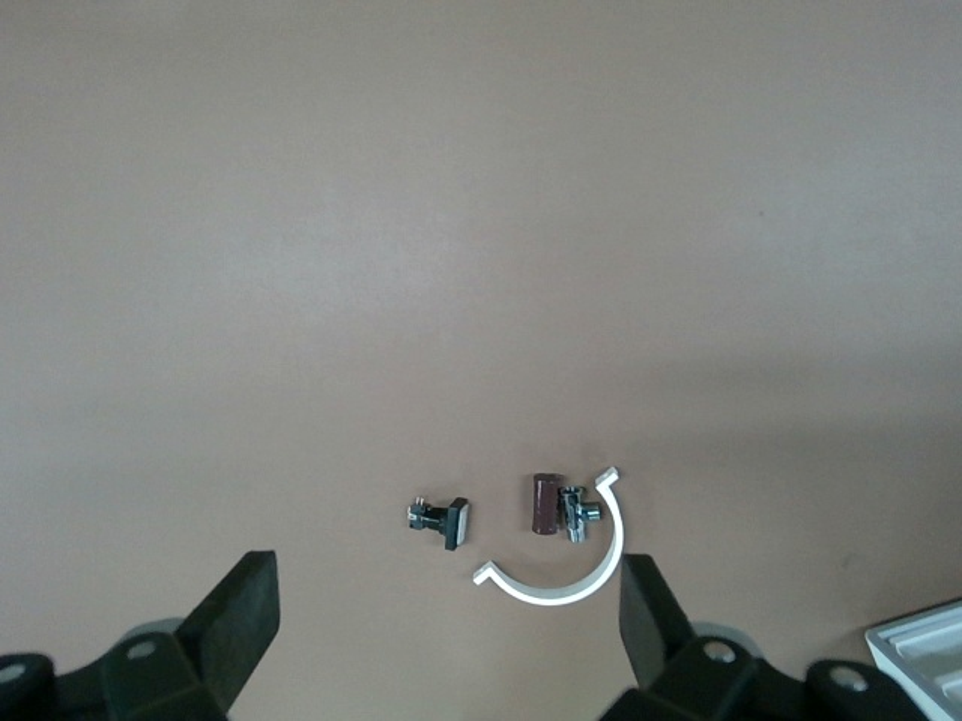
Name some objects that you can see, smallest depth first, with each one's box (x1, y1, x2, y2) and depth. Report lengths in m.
white plastic tray: [866, 599, 962, 721], 0.602 m
dark brown cylinder: [532, 473, 565, 535], 0.624 m
white curved plastic tube: [473, 467, 624, 607], 0.645 m

